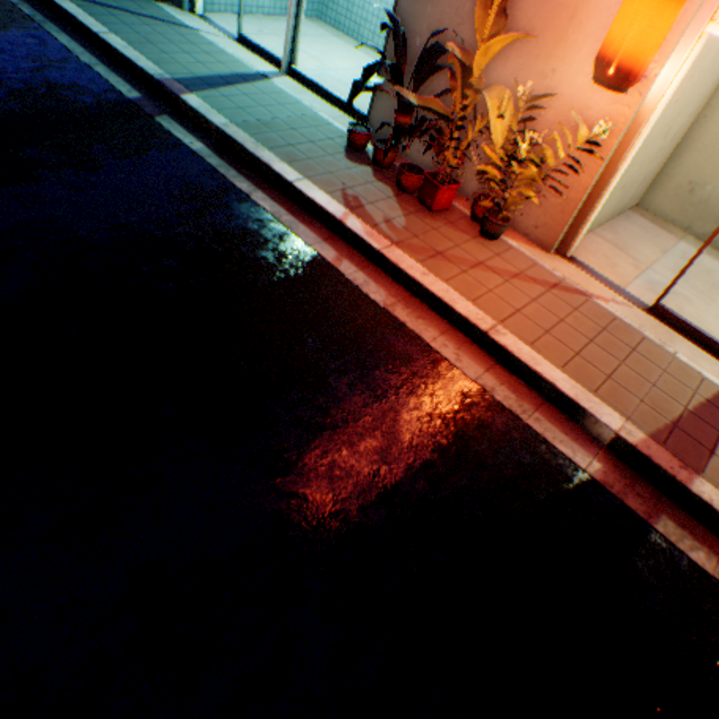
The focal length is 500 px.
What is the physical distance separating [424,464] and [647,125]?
4057 millimetres

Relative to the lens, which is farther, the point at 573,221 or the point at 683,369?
the point at 573,221

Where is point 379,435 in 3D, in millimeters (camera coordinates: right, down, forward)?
(153, 570, 3730)

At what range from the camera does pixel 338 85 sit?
8170 mm

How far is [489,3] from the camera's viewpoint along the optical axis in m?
5.02

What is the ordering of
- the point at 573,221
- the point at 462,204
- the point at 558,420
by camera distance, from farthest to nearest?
the point at 462,204, the point at 573,221, the point at 558,420

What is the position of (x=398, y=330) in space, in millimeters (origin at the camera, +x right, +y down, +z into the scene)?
(364, -264, 4627)

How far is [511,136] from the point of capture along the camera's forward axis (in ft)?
18.7

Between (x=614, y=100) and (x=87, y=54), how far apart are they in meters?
6.78

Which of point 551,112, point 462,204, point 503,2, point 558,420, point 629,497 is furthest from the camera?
point 462,204

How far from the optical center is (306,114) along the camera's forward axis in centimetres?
704

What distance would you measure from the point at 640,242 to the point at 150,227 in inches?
245

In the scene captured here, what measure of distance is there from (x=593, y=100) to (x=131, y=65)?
5821 millimetres

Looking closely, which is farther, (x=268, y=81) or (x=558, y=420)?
(x=268, y=81)

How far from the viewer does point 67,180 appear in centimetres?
499

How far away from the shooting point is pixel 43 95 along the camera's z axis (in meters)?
6.03

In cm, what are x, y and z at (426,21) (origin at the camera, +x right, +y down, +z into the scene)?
(79, -391, 588)

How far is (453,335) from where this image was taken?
15.6 feet

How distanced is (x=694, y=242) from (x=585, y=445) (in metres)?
5.11

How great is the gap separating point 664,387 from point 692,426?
456 millimetres

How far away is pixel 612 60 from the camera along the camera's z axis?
4078 mm

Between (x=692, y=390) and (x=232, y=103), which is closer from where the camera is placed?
(x=692, y=390)

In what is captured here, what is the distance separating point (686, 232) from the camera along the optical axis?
750 centimetres
